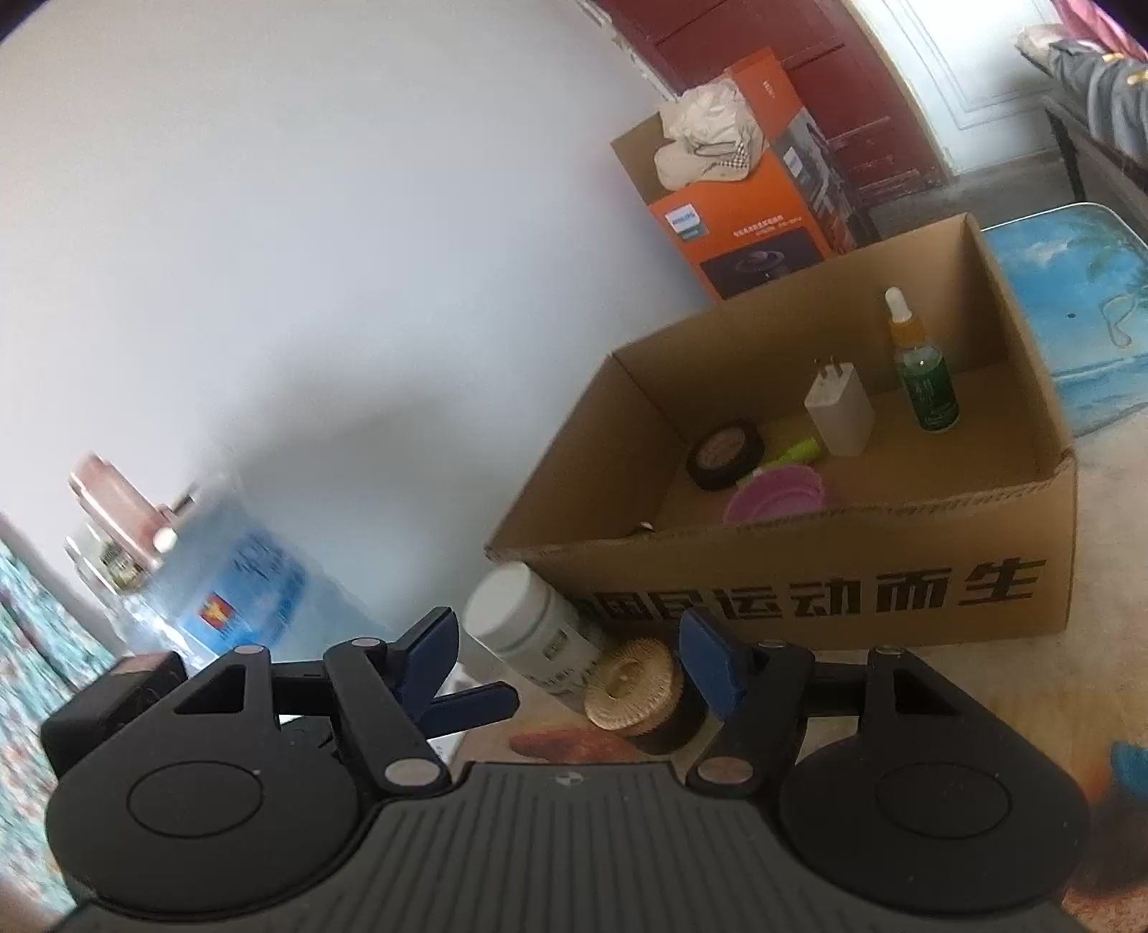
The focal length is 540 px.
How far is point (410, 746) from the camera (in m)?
0.061
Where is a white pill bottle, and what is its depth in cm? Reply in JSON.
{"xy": [535, 632], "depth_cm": 27.4}
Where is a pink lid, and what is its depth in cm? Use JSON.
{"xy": [779, 496], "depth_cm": 32.6}
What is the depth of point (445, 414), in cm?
99.6
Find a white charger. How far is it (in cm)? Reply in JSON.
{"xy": [840, 413], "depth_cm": 30.0}
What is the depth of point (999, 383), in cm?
26.1
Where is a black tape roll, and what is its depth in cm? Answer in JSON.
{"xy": [725, 454], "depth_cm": 40.1}
